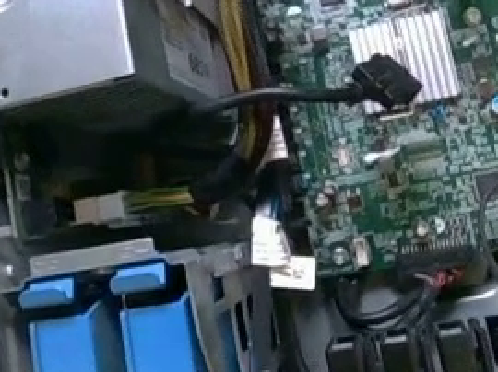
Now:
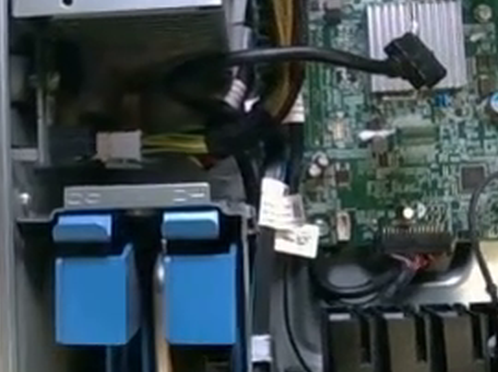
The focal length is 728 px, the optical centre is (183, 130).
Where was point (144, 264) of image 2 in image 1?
[116, 318]
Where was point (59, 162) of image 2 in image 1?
[44, 233]
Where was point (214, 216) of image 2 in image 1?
[159, 267]
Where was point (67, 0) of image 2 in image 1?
[4, 93]
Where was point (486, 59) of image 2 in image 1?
[483, 62]
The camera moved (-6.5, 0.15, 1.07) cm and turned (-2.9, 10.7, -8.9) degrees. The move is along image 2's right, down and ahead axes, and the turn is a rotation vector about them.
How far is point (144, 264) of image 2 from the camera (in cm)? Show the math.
In image 1: (116, 318)
Lens distortion: small
Corrected for the turn = (116, 318) rotated by (2.9, -10.7, 8.9) degrees = (-50, 262)
Parallax in x = -50 − 144 = -194 px
Pixels from centre = -50 − 183 = -233 px
Depth = (focal length × move right − pixels from centre × move ahead) ÷ parallax = (728 × (-6.5) − (-233) × 1.07) ÷ (-194) = (-4732 − (-249.31)) ÷ (-194) = -4482.69 ÷ (-194) = 23.1 cm
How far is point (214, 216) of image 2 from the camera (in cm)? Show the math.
In image 1: (159, 267)
Lens distortion: small
Corrected for the turn = (159, 267) rotated by (2.9, -10.7, 8.9) degrees = (3, 216)
Parallax in x = 3 − 214 = -211 px
Pixels from centre = 3 − 183 = -180 px
Depth = (focal length × move right − pixels from centre × move ahead) ÷ parallax = (728 × (-6.5) − (-180) × 1.07) ÷ (-211) = (-4732 − (-192.6)) ÷ (-211) = -4539.4 ÷ (-211) = 21.5 cm
